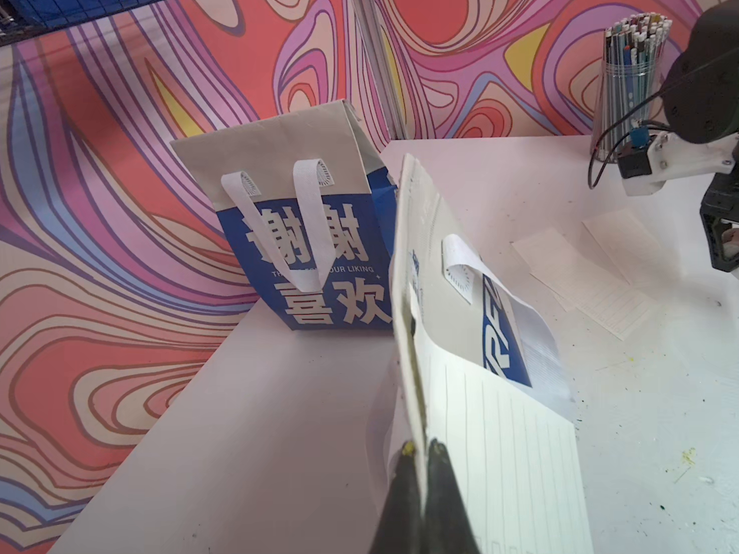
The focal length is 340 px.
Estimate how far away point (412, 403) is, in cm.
8.9
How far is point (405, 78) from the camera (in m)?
0.80
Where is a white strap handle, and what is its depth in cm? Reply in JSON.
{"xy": [311, 173], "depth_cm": 30.7}
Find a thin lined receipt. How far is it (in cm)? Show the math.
Location: (582, 283)
Edge pixels: (520, 240), (639, 325)
Span in pixels = √((639 − 520)² + (325 − 240)²) = 146 px
Actual span ≈ 18.8 cm
Distance from the camera = focal length × actual span / span in pixels = 340 × 18.8 / 146 = 43.8 cm
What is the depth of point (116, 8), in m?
0.26
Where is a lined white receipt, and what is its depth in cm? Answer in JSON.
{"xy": [642, 258], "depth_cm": 44.4}
